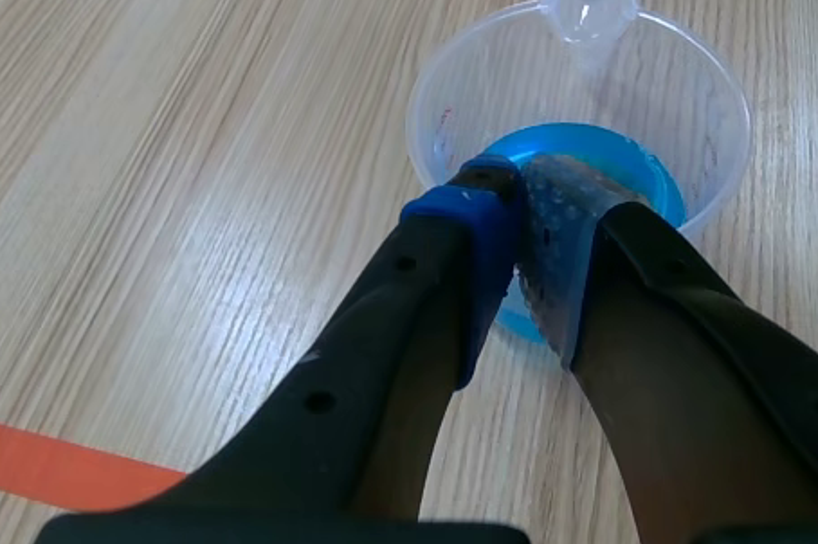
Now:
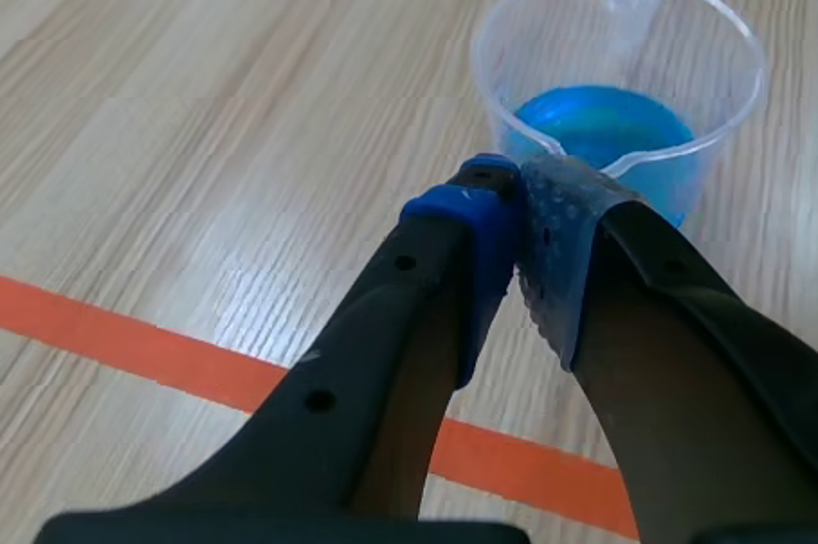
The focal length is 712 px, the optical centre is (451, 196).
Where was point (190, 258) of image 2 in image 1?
[123, 359]
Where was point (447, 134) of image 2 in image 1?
[401, 181]
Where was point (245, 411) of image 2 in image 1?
out of view
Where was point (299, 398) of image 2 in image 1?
on the gripper
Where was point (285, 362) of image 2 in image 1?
hidden
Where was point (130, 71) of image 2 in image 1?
[45, 133]
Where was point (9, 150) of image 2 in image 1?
out of view
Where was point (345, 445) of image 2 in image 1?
on the gripper
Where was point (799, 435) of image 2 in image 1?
on the gripper
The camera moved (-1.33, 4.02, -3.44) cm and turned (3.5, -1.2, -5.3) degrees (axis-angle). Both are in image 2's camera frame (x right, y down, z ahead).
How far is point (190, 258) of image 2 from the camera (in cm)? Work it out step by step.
Match in image 1: (123, 359)
Lens distortion: small
Without the rotation = (123, 359) rotated by (-3.5, 1.2, 5.3) degrees = (121, 373)
Shift in y = 373 - 258 = 115 px
Pixels from centre = 373 - 196 = 177 px
Depth = (focal length × move down - pixels from centre × move ahead) / shift = (712 × 4.02 - 177 × (-3.44)) / 115 = (2862.24 - (-608.88)) / 115 = 3471.12 / 115 = 30.2 cm
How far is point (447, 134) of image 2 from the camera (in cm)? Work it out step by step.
Match in image 1: (401, 181)
Lens distortion: small
Without the rotation = (401, 181) rotated by (-3.5, 1.2, 5.3) degrees = (416, 221)
Shift in y = 221 - 134 = 87 px
Pixels from centre = 221 - 196 = 25 px
Depth = (focal length × move down - pixels from centre × move ahead) / shift = (712 × 4.02 - 25 × (-3.44)) / 87 = (2862.24 - (-86)) / 87 = 2948.24 / 87 = 33.9 cm
